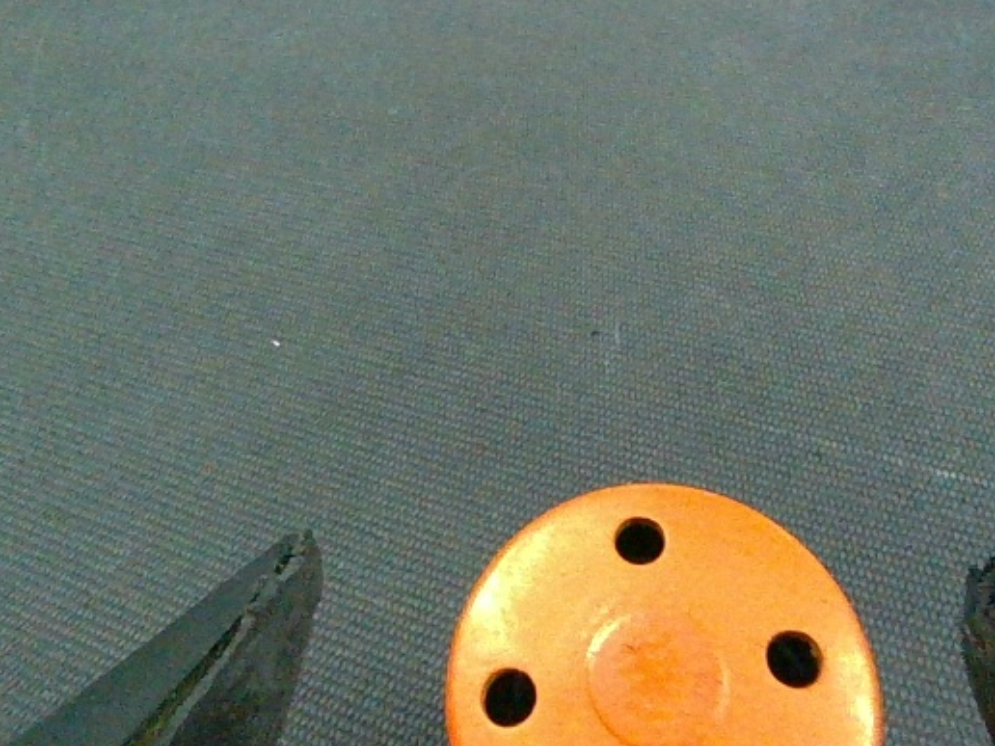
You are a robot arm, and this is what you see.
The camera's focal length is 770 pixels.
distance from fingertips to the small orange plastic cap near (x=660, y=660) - 1.8 centimeters
